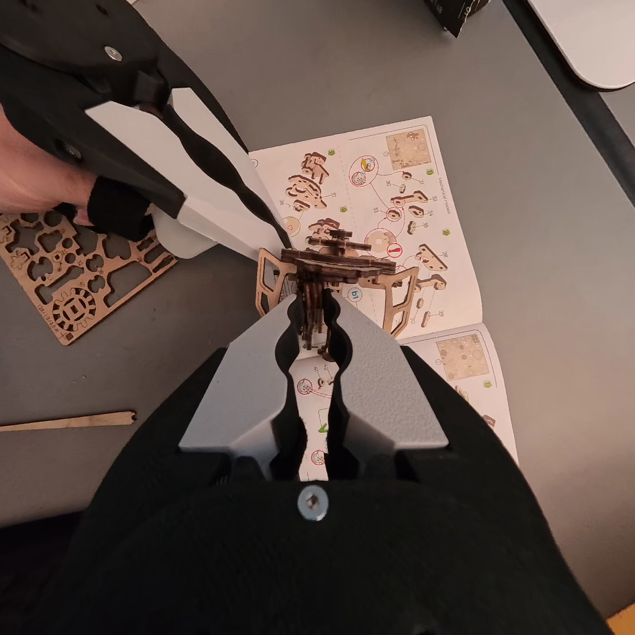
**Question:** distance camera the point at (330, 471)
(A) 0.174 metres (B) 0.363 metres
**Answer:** A

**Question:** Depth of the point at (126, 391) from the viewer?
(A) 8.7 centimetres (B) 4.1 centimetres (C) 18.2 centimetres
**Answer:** C

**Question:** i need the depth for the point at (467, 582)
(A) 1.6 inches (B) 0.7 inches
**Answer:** A

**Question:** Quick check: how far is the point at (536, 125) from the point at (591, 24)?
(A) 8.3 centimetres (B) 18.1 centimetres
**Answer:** A

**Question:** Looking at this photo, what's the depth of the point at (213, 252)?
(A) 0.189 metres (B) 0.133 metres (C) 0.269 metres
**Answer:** A

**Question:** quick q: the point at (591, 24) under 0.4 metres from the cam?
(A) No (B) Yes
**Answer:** B

